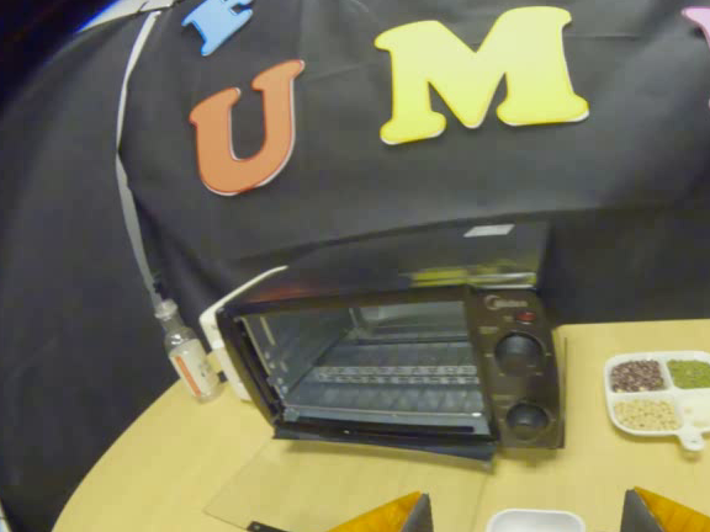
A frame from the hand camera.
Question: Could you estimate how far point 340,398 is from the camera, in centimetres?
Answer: Its depth is about 42.8 cm.

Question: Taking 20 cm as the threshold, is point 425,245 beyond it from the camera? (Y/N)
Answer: Y

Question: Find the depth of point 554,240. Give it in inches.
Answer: 22.8 in or so.

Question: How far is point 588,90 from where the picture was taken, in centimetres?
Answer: It's 49.9 cm away.

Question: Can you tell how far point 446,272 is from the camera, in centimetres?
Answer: Approximately 31.5 cm.

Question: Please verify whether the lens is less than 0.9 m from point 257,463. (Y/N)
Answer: Y

